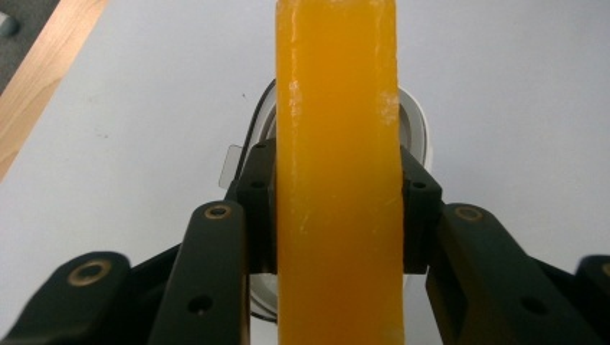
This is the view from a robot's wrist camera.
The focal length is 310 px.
Looking through the camera, the white bowl at column 417, row 130 is about 13 centimetres away.
The range from the camera to the spot at column 156, row 134 is 21 centimetres.
Straight-line distance, the white bowl at column 417, row 130 to the spot at column 456, row 39: 11 centimetres.
